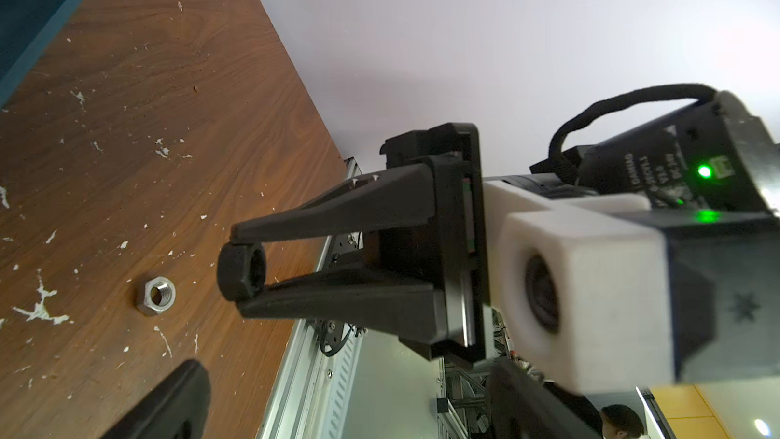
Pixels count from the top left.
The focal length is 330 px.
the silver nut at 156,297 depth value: 25 centimeters
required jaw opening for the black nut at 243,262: 2 centimeters
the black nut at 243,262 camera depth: 12 centimeters
